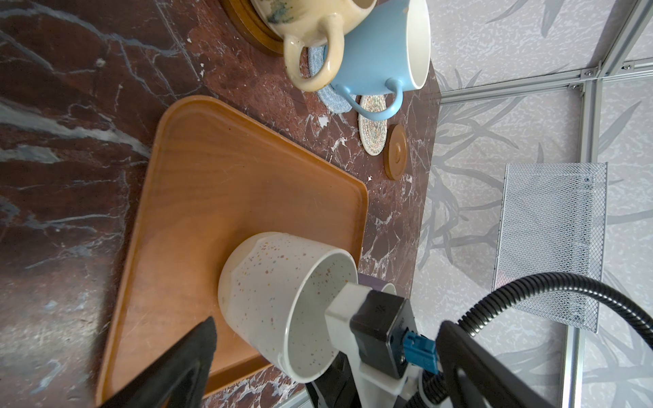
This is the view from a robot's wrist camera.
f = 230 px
Operator: How far back from the lens is the point at [330, 90]?
Robot: approximately 0.294 metres
Operator: Can you tell how far the point at [478, 200] is from the camera?
Robot: approximately 0.728 metres
Operator: Is the point at [342, 48] nearer to the point the photo was taken from than the point at [361, 145]? (Y/N)
Robot: Y
Operator: Let me know the depth of the point at [135, 65].
Robot: approximately 0.146 metres
